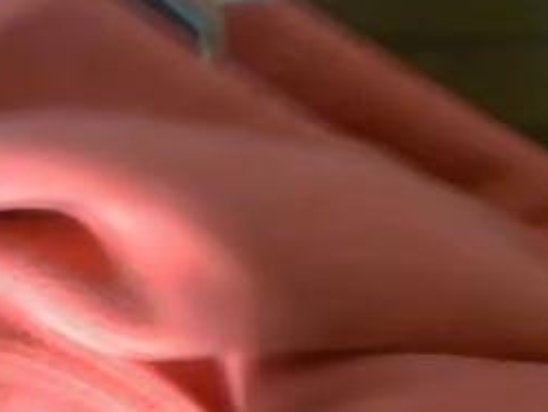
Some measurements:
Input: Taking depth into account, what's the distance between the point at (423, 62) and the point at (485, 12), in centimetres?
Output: About 1.3 centimetres.
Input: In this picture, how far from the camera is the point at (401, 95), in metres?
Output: About 0.126 metres.
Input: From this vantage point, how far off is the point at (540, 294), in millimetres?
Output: About 101 millimetres.
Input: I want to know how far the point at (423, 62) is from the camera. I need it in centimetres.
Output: About 12.8 centimetres.
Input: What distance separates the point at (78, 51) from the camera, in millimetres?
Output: About 121 millimetres.
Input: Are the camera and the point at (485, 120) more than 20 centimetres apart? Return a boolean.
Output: False
